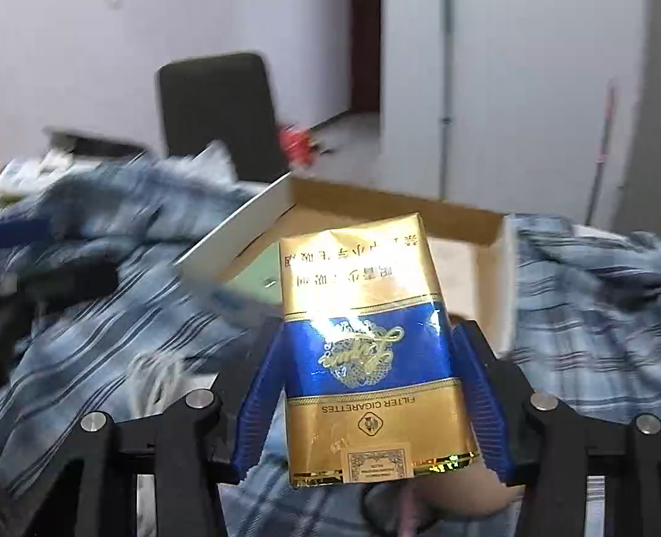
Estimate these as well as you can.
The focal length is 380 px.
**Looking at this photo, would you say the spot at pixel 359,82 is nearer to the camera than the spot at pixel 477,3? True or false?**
False

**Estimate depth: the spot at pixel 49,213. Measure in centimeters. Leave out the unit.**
32.2

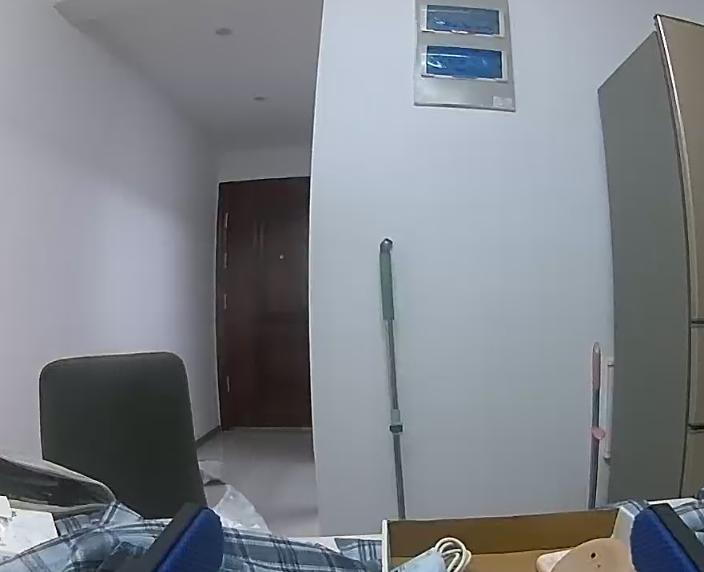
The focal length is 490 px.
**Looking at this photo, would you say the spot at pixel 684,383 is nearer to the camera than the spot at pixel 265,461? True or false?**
True

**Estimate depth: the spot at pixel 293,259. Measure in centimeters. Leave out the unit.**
413.5

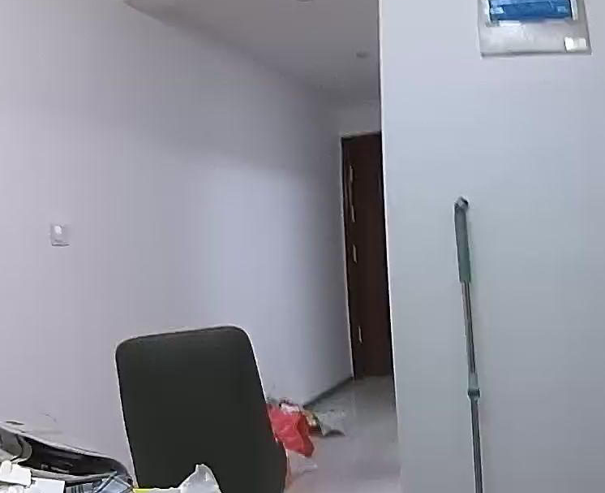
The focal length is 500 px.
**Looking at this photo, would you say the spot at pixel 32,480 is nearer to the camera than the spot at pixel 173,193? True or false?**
True

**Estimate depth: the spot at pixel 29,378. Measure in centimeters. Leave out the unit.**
164.0

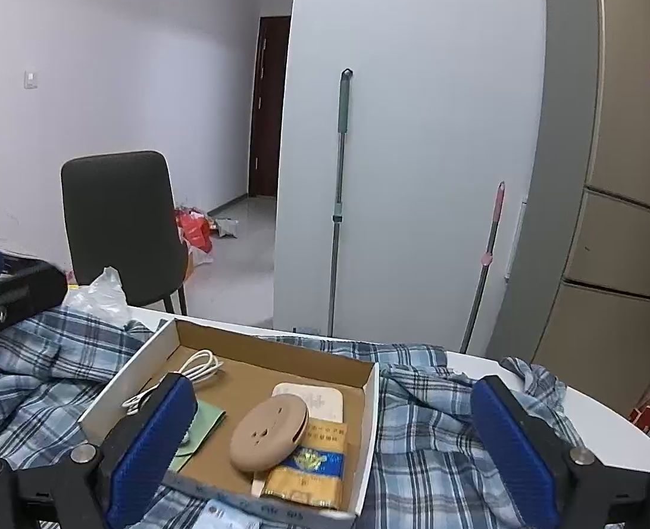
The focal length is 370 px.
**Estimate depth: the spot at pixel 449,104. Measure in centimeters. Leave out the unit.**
115.5

